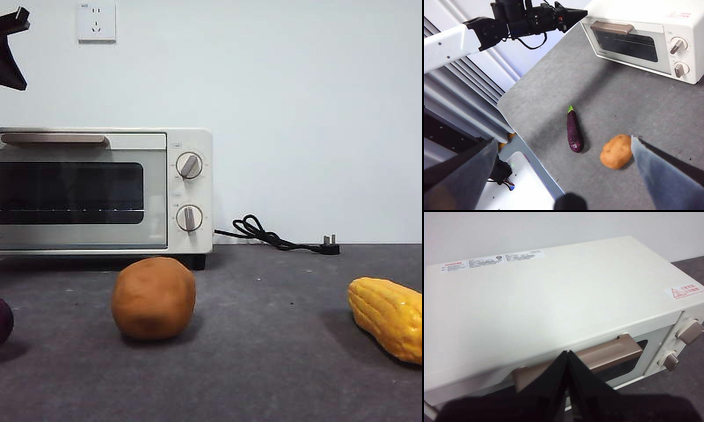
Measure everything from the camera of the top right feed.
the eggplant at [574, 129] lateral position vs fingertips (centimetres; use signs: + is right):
2.1
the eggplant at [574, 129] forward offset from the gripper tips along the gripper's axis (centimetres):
39.8
